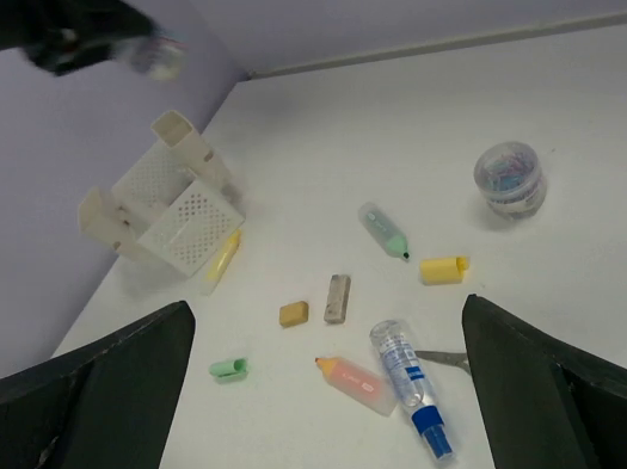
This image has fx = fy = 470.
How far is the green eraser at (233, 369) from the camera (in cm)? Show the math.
Real size ≈ 4.4 cm
Endpoints: (210, 373), (247, 367)
Size in the image = sqrt((247 - 210)^2 + (373 - 367)^2) = 37 px
Depth = focal length * real size / size in the image = 470 * 4.4 / 37 = 55.9 cm
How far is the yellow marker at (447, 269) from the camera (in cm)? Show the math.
Real size ≈ 4.4 cm
Endpoints: (420, 272), (467, 268)
Size in the image = sqrt((467 - 420)^2 + (272 - 268)^2) = 47 px
Depth = focal length * real size / size in the image = 470 * 4.4 / 47 = 44.0 cm
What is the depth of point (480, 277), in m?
0.445
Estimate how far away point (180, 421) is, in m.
0.549
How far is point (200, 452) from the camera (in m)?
0.509
